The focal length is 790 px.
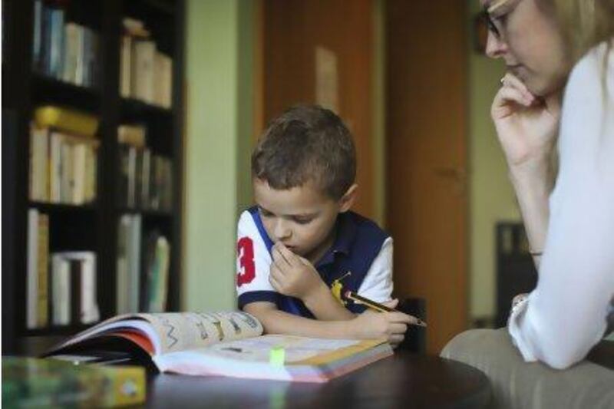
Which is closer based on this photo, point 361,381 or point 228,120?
point 361,381

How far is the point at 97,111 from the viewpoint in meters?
2.76

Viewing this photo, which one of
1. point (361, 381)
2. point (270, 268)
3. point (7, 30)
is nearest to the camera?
point (361, 381)

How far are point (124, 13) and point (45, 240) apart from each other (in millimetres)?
1017

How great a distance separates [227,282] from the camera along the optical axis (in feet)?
9.81

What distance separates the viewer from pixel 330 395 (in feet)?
2.12

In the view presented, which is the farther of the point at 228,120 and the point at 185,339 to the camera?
the point at 228,120

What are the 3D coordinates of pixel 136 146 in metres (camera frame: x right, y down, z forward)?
(-0.64, -0.22, 2.94)

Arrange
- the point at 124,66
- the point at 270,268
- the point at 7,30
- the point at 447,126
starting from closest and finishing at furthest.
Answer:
the point at 270,268 → the point at 7,30 → the point at 124,66 → the point at 447,126

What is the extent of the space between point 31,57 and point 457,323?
9.37ft

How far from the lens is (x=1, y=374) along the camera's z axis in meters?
0.60

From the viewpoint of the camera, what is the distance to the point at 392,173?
4.66 m

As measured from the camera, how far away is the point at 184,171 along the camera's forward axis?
123 inches

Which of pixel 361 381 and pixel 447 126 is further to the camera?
pixel 447 126

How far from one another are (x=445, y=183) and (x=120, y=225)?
2.28 meters

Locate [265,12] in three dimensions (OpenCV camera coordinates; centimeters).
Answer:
(-17, -80, 329)

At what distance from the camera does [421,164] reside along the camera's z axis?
15.1ft

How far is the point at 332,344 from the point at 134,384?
31 centimetres

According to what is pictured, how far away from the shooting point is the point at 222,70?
120 inches

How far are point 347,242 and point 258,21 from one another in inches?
81.8

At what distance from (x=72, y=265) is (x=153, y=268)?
0.43 metres

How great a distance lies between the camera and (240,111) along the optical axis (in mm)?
3053

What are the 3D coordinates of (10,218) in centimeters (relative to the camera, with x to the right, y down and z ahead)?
(-88, 4, 232)
